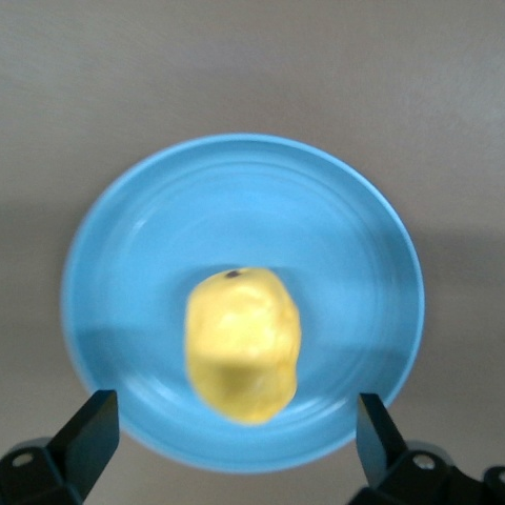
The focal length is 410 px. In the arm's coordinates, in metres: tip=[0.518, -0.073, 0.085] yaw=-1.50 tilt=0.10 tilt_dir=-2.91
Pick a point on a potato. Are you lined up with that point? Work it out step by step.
Potato: pixel (243, 344)
Going straight down, the gripper lands at: (243, 359)
Gap right in the image ≈ 0.000 m
Gap up in the image ≈ 0.008 m
Image right, in the arm's axes = (cos(yaw), sin(yaw)) = (cos(-1.50), sin(-1.50)) = (0.071, -0.997)
Image up, in the arm's axes = (-sin(yaw), cos(yaw)) = (0.997, 0.071)
Move = gap right * image right + gap up * image up = 0.000 * (0.071, -0.997) + 0.008 * (0.997, 0.071) = (0.008, 0.001) m
New position = tip + move = (0.518, -0.073) + (0.008, 0.001) = (0.526, -0.072) m
Distance to move = sqrt(0.008^2 + 0.001^2) = 0.008 m
Lined up (within 0.02 m)? 0.008 < 0.02, so yes
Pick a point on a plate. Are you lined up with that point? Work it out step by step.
Plate: pixel (349, 242)
Going straight down, the gripper lands at: (243, 359)
Gap right in the image ≈ 0.061 m
Gap up in the image ≈ 0.050 m
Image right, in the arm's axes = (cos(yaw), sin(yaw)) = (cos(-1.50), sin(-1.50)) = (0.071, -0.997)
Image up, in the arm's axes = (-sin(yaw), cos(yaw)) = (0.997, 0.071)
Move = gap right * image right + gap up * image up = 0.061 * (0.071, -0.997) + 0.050 * (0.997, 0.071) = (0.054, -0.057) m
New position = tip + move = (0.518, -0.073) + (0.054, -0.057) = (0.572, -0.130) m
Distance to move = sqrt(0.054^2 + (-0.057)^2) = 0.079 m
Lined up (within 0.02 m)? 0.079 >= 0.02, so no
